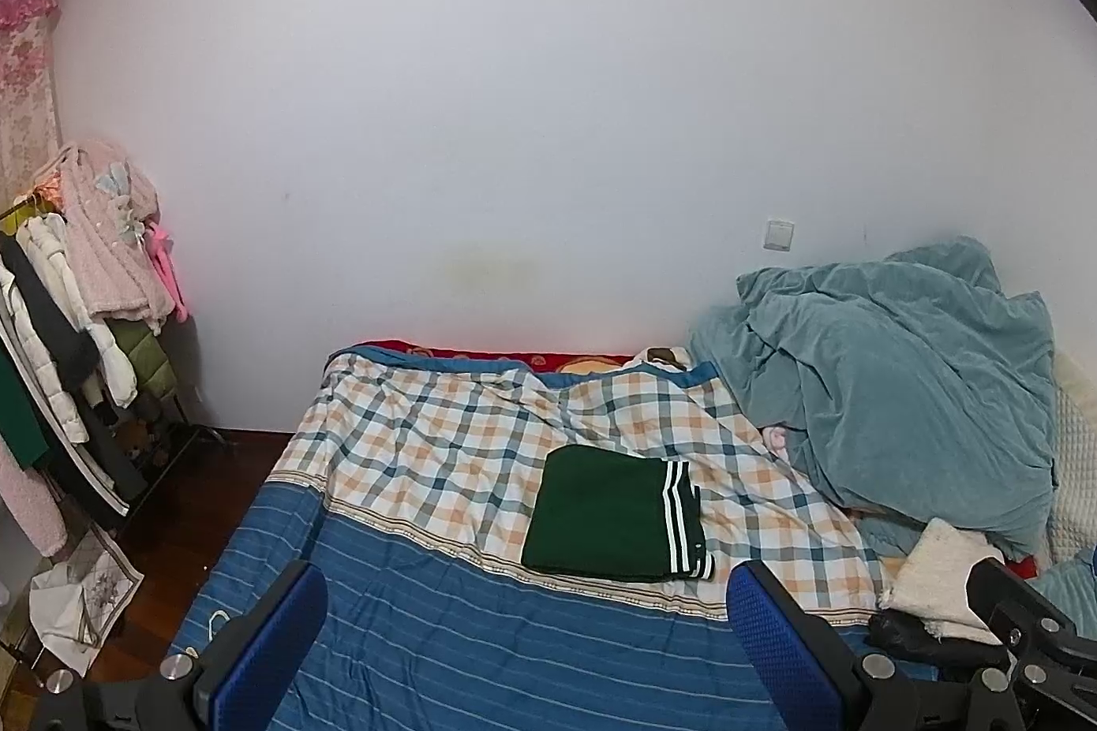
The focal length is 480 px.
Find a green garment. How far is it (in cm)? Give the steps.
Position in the image: (612, 521)
Edges: (534, 506), (702, 526)
Apparent size = √((702 − 534)² + (526 − 506)²) = 169 px
Physical size ≈ 33.2 cm
Distance = focal length × physical size ÷ apparent size = 480 × 33.2 ÷ 169 = 94.3 cm
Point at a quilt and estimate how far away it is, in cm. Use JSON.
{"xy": [490, 714], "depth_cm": 64.5}
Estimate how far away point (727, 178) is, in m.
1.039
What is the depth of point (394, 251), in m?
1.309
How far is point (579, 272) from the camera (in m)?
1.274
